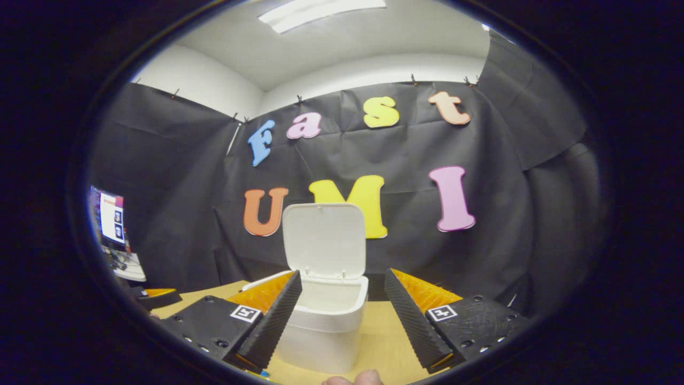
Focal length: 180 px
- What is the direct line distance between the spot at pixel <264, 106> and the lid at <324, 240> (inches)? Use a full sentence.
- The actual distance between the spot at pixel <264, 106> and the lid at <324, 240> is close to 82.3 in.
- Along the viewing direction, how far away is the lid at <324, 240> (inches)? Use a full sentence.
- The lid at <324, 240> appears at a camera distance of 14.7 in.
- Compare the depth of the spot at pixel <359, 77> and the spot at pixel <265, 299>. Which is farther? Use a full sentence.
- Of the spot at pixel <359, 77> and the spot at pixel <265, 299>, the more remote from the camera is the spot at pixel <359, 77>.
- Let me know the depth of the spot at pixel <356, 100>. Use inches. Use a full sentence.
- Looking through the camera, the spot at pixel <356, 100> is about 34.1 in away.
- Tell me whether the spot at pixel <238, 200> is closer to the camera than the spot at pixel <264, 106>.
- Yes
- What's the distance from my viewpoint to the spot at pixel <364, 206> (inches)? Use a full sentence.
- From where the picture was taken, the spot at pixel <364, 206> is about 28.4 in away.
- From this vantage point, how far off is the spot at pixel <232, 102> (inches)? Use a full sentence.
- The camera sees the spot at pixel <232, 102> at a depth of 50.7 in.
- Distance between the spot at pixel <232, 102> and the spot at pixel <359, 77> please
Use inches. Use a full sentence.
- The distance from the spot at pixel <232, 102> to the spot at pixel <359, 77> is 54.8 in.
